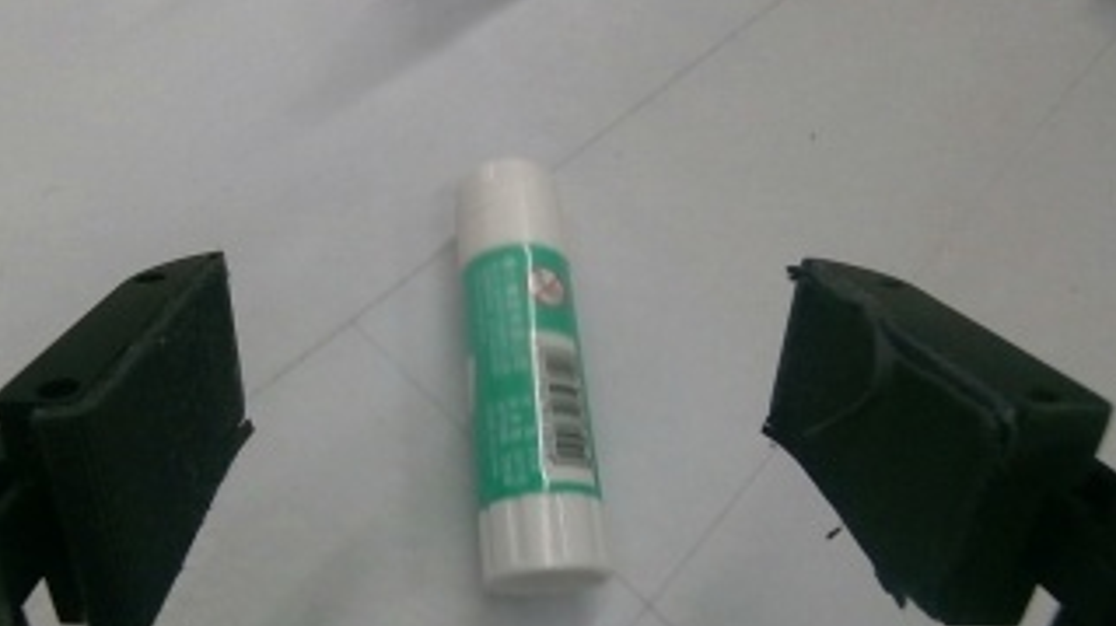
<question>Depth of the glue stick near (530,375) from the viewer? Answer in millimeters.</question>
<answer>Approximately 152mm.</answer>
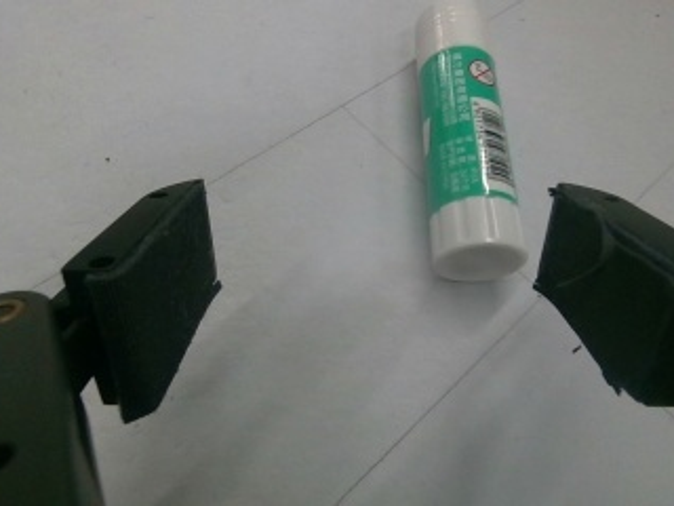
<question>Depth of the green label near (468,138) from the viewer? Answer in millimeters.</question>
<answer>Approximately 128mm.</answer>
